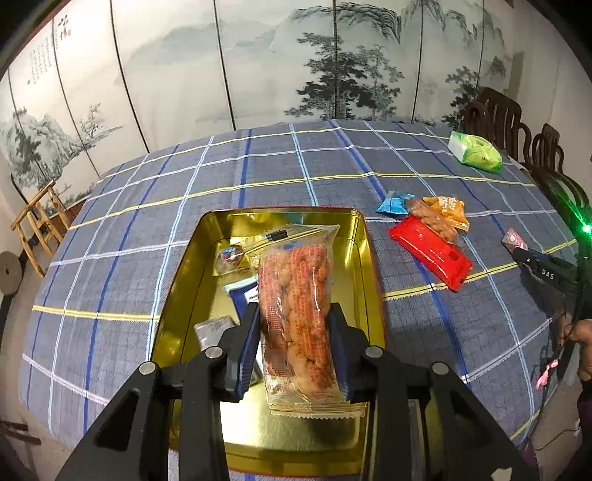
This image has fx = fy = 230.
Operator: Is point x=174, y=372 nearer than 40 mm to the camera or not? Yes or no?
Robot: no
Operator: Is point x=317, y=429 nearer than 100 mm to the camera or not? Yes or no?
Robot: no
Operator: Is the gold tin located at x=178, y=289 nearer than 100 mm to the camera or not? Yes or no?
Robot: no
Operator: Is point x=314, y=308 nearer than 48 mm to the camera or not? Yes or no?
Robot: no
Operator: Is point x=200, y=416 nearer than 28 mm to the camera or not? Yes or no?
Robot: no
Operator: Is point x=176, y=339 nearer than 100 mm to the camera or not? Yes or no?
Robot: no
